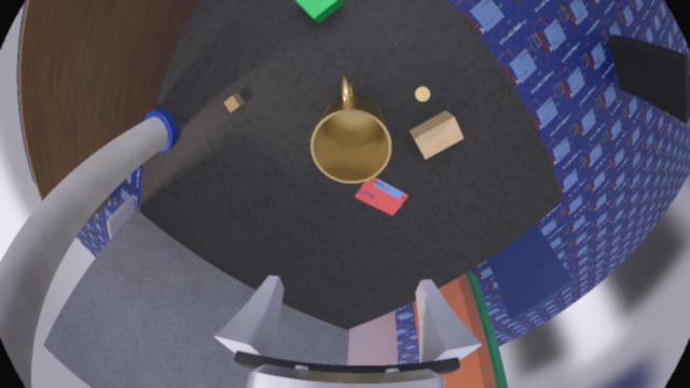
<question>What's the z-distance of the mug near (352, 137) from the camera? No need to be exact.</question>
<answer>36 cm</answer>
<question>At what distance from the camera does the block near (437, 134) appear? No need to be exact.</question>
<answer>31 cm</answer>
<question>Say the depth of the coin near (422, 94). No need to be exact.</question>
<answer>31 cm</answer>
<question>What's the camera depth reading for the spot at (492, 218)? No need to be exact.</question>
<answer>44 cm</answer>
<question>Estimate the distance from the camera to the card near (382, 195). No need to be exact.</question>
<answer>42 cm</answer>
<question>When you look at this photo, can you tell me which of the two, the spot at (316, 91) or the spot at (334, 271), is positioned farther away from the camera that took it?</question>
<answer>the spot at (334, 271)</answer>
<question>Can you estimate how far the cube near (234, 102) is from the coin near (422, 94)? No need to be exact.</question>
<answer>29 cm</answer>
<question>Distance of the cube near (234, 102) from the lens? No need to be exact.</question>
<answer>31 cm</answer>
